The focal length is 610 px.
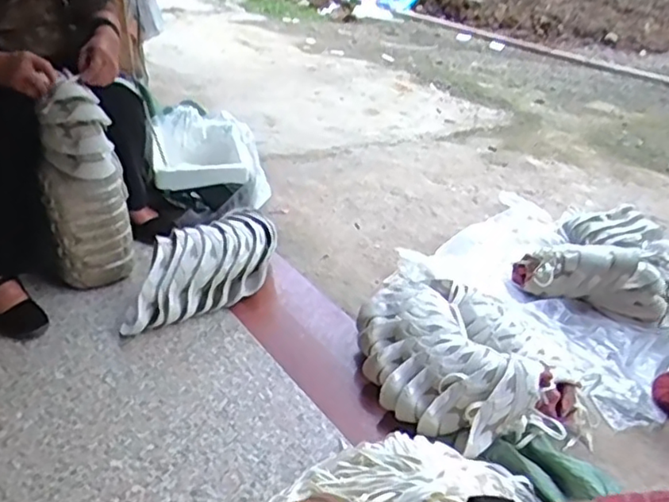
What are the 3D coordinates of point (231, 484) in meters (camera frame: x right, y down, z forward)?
(-0.169, 0.383, 1.003)

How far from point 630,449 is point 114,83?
4.501ft

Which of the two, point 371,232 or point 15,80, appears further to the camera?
point 371,232

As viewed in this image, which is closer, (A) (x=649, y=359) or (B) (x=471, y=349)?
(B) (x=471, y=349)

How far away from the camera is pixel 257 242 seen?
4.716 ft

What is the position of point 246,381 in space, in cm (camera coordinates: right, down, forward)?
(-17.2, 25.5, 119.6)

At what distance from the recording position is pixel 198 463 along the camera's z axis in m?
1.035

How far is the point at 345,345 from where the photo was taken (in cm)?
130.4

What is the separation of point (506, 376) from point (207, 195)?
98.2 centimetres

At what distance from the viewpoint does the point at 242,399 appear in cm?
115.9

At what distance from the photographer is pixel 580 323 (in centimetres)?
153.8

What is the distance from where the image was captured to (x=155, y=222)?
5.478ft

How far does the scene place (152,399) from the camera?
3.773ft

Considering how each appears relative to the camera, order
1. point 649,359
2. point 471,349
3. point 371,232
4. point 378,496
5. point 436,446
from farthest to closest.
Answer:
point 371,232
point 649,359
point 471,349
point 436,446
point 378,496

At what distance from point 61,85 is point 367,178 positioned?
122.2 centimetres

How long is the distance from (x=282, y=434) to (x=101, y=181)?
672 millimetres

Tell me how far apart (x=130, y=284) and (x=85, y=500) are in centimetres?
59.9

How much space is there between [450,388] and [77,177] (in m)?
0.871

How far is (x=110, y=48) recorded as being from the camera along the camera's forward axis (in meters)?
1.395

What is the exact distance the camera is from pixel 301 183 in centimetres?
210.3

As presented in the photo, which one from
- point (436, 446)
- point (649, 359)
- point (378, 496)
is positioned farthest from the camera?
point (649, 359)

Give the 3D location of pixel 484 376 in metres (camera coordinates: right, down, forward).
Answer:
(0.261, 0.219, 1.065)
